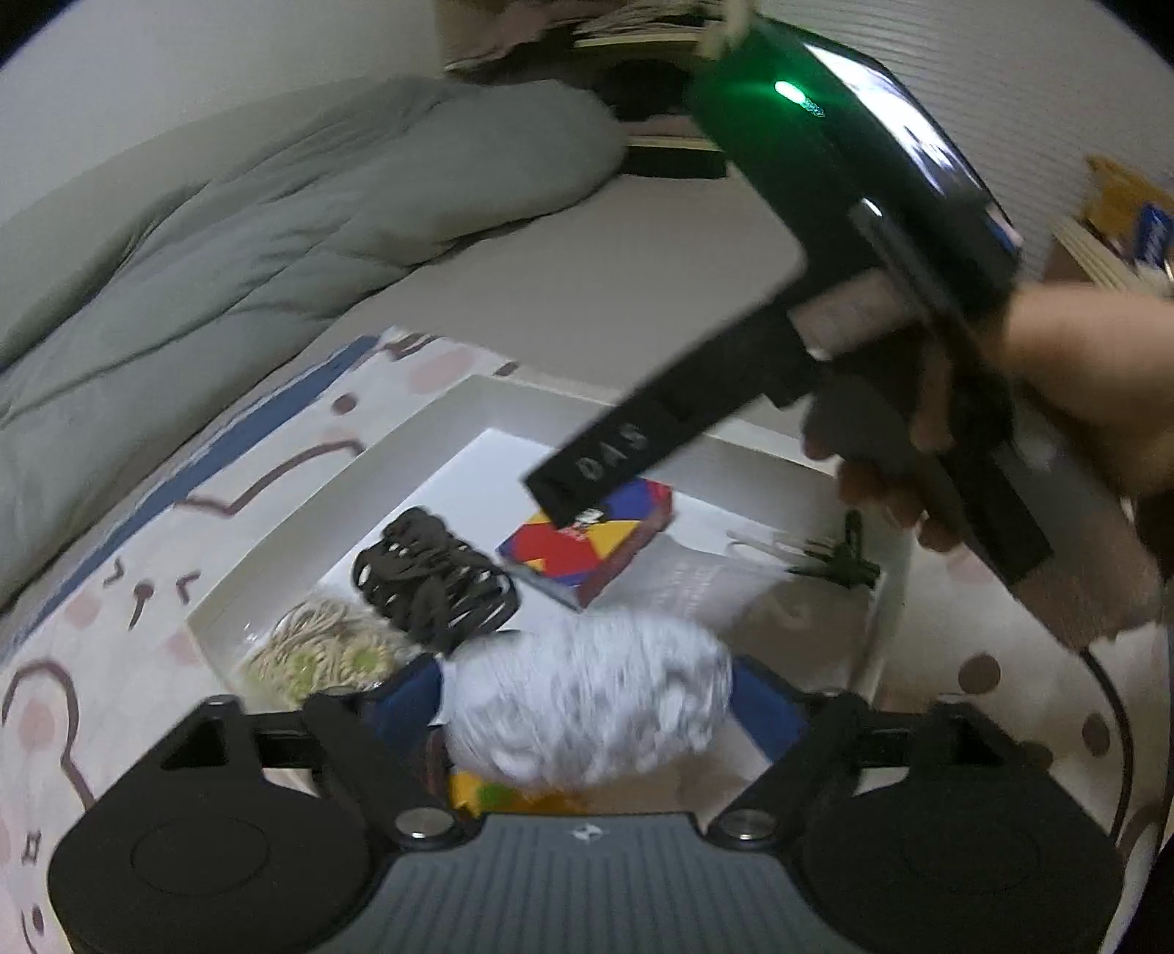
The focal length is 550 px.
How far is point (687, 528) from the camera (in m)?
0.328
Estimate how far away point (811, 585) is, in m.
0.268
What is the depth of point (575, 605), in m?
0.286
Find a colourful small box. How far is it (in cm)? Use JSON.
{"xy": [577, 561], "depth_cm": 28.8}
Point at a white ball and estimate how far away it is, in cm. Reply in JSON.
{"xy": [605, 697], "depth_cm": 12.8}
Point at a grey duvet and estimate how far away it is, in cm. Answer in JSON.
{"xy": [218, 289], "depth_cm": 50.8}
